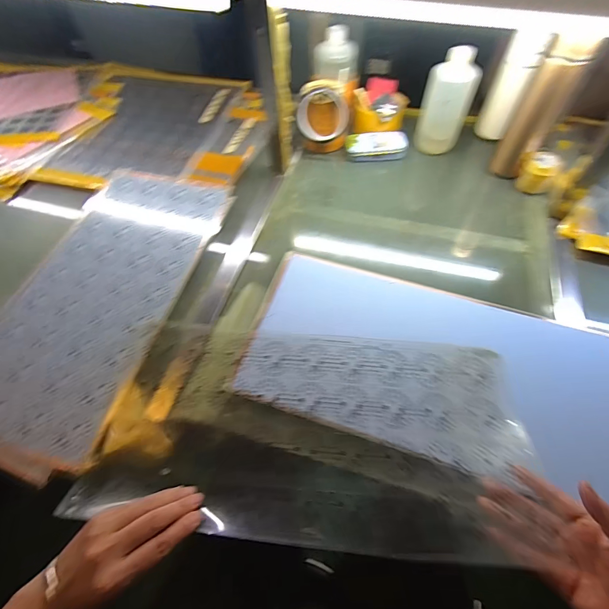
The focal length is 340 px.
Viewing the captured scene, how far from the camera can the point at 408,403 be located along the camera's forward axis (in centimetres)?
41.9

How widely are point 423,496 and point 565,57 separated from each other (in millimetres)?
636

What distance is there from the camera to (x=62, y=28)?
1846mm

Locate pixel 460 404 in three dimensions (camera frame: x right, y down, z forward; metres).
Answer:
(0.193, 0.124, 0.415)

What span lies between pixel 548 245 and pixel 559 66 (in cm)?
26.4

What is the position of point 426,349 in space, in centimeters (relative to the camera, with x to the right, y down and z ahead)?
(16.7, 6.1, 45.9)

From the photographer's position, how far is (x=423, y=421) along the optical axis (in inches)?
15.97

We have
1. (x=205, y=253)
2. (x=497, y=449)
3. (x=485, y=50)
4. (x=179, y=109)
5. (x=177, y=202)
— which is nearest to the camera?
(x=497, y=449)

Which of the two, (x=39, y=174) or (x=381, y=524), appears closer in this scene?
(x=381, y=524)

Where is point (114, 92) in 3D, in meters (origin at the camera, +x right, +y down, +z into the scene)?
(-0.468, -0.523, 0.829)

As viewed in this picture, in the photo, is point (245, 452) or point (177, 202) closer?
point (245, 452)

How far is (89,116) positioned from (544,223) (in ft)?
3.187

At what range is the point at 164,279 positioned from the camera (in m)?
0.531

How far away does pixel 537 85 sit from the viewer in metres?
0.541

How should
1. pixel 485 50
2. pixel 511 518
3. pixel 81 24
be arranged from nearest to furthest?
pixel 511 518 → pixel 485 50 → pixel 81 24

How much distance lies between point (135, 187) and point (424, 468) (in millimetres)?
671

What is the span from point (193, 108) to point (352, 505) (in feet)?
2.790

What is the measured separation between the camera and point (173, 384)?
1.444ft

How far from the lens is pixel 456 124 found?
0.653m

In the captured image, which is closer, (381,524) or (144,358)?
(381,524)

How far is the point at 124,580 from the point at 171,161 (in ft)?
2.175

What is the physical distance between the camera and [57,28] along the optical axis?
1.827 metres

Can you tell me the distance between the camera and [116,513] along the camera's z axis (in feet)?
1.025
